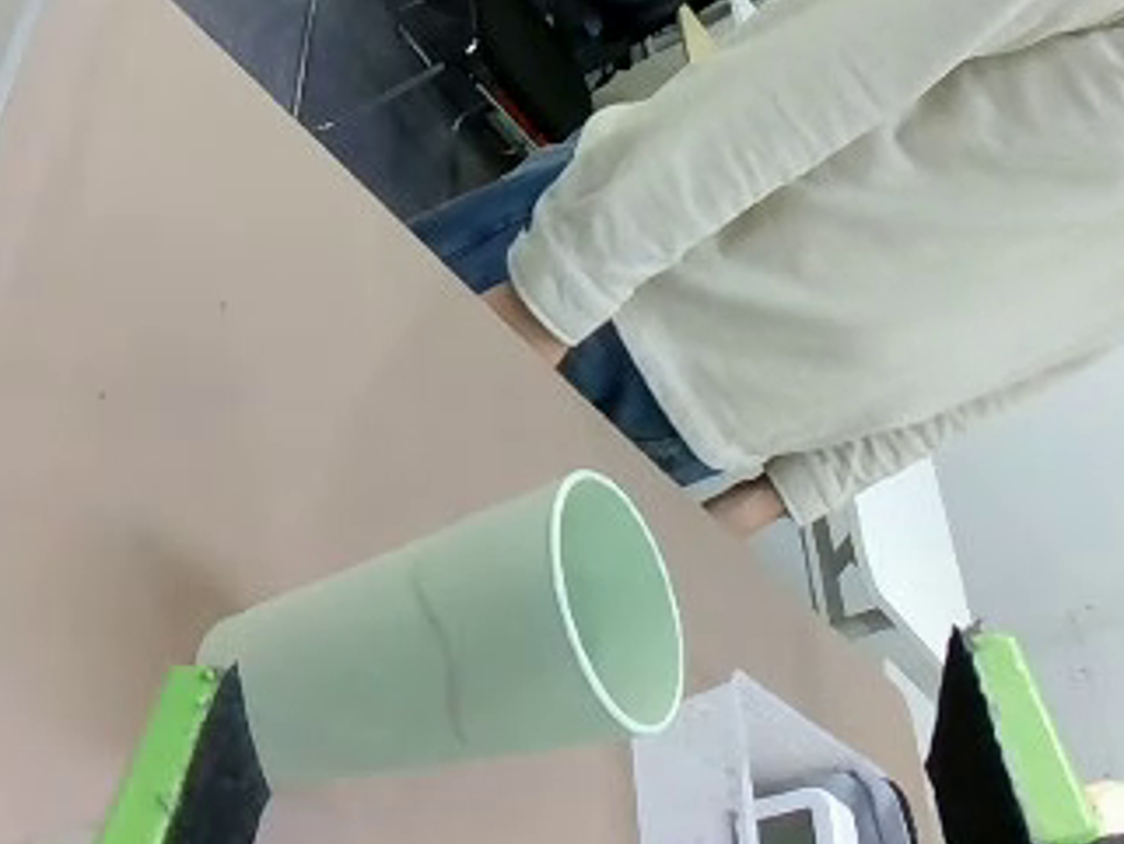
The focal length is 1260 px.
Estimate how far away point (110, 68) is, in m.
0.525
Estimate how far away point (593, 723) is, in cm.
37.3
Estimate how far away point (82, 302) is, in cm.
46.1
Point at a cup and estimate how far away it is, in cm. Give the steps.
Pixel: (428, 653)
Opposite edges: (405, 545), (494, 754)
Size in pixels = √((494 − 405)² + (754 − 545)²) = 227 px
Real size ≈ 7.5 cm
Depth = focal length × real size ÷ size in pixels = 1260 × 7.5 ÷ 227 = 41.6 cm
